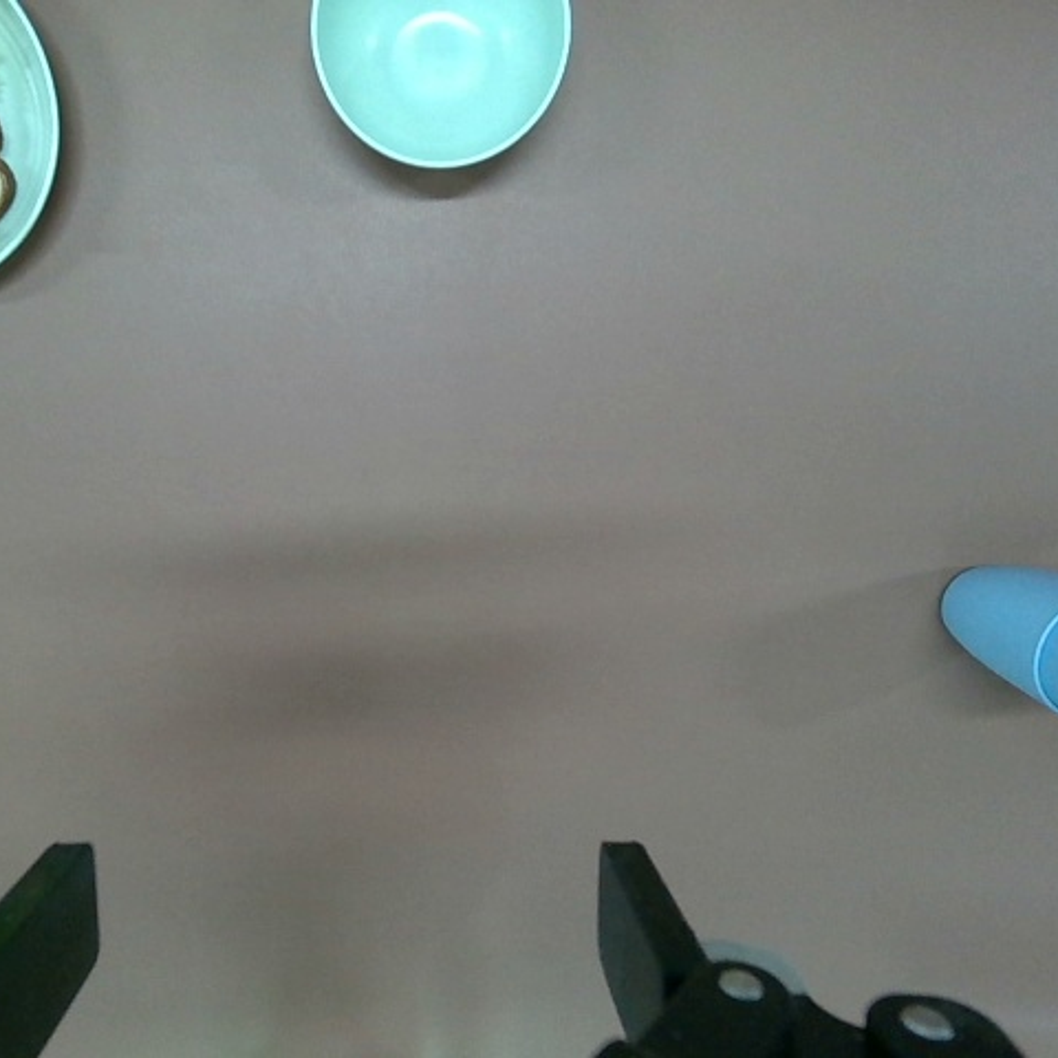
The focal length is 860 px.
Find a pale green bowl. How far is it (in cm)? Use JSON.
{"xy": [437, 82], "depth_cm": 48.3}
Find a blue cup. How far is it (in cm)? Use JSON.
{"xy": [1030, 622], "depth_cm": 48.2}
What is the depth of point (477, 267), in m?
0.514
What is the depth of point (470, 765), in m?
0.588
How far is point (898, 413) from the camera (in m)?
0.541
